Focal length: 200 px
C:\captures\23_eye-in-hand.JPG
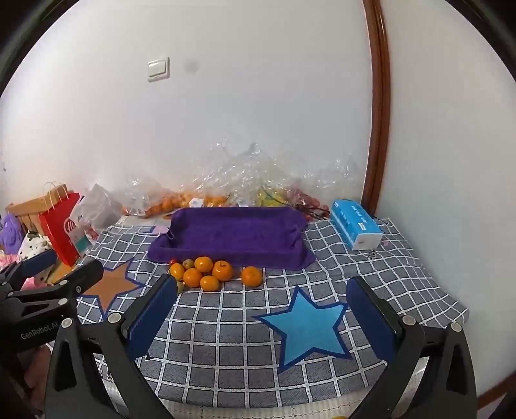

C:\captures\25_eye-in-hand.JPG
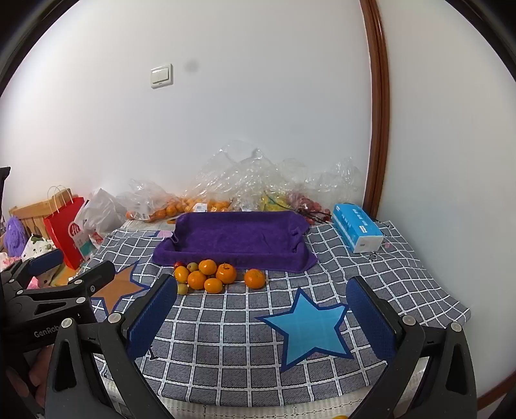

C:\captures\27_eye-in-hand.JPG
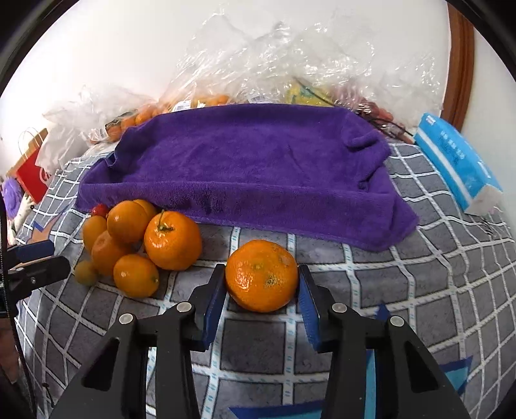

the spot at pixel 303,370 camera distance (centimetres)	8.7
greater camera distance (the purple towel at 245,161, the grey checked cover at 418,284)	purple towel
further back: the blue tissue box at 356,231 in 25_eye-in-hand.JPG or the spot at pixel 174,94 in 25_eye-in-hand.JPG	spot at pixel 174,94 in 25_eye-in-hand.JPG
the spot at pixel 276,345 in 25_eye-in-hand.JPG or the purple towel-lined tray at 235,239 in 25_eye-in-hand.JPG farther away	purple towel-lined tray at 235,239 in 25_eye-in-hand.JPG
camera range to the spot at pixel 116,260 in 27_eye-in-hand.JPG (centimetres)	11.9
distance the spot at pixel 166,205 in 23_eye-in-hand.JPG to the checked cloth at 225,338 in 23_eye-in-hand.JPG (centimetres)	51.8
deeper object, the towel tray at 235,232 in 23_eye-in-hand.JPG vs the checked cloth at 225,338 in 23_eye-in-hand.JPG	towel tray
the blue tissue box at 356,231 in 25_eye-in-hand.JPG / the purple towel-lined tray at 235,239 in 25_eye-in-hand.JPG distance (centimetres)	31.5
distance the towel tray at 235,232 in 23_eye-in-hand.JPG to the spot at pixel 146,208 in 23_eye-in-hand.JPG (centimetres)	32.0
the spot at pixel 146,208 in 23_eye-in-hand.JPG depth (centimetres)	57.9
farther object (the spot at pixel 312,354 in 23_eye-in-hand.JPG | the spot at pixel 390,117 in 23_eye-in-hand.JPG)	spot at pixel 390,117 in 23_eye-in-hand.JPG
